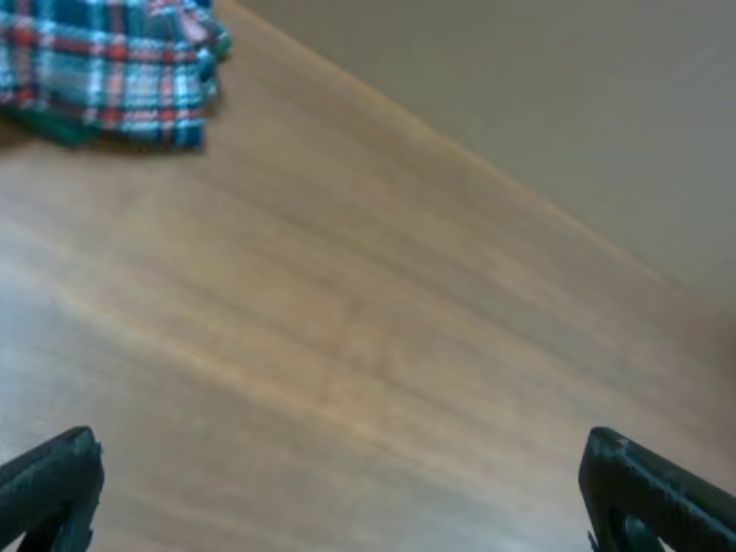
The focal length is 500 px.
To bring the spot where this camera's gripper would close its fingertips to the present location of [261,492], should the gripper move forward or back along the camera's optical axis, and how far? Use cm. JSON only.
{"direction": "forward", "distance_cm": 16.8}

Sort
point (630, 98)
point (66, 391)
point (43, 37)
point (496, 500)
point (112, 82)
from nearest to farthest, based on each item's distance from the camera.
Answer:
point (66, 391), point (43, 37), point (112, 82), point (496, 500), point (630, 98)

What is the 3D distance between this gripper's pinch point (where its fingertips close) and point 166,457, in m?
0.19

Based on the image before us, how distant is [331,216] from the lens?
402 millimetres

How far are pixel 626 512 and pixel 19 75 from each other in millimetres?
344

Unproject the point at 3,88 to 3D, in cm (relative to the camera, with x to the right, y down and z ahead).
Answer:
(-20.6, -10.6, 27.0)

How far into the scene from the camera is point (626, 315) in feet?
1.82

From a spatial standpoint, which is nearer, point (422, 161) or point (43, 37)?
point (43, 37)

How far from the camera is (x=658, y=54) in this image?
1.523ft

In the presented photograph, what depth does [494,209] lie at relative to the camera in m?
0.53

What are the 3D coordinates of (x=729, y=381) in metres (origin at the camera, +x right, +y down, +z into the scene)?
(0.423, 0.123, 0.597)

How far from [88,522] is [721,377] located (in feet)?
2.25

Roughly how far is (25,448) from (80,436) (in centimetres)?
17.7

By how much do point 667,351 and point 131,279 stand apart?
0.55 m

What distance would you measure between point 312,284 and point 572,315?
0.29 m

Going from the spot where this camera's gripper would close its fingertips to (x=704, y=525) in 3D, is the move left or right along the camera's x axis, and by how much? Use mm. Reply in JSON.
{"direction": "right", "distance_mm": 49}

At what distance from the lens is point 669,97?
0.49 m

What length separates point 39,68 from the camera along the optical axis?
273 millimetres

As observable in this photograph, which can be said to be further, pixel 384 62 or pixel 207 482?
pixel 384 62

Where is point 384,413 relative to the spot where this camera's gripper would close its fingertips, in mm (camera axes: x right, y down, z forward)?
(15, 57, 235)

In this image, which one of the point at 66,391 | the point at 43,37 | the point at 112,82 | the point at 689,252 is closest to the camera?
the point at 66,391

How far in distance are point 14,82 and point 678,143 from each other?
580 mm

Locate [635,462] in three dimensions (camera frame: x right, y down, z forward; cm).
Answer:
(4.3, 3.0, 8.1)

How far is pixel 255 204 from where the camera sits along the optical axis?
36.8 centimetres

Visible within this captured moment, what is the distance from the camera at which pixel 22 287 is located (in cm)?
25.4

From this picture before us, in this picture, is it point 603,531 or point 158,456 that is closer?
point 603,531

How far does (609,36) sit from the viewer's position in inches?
18.12
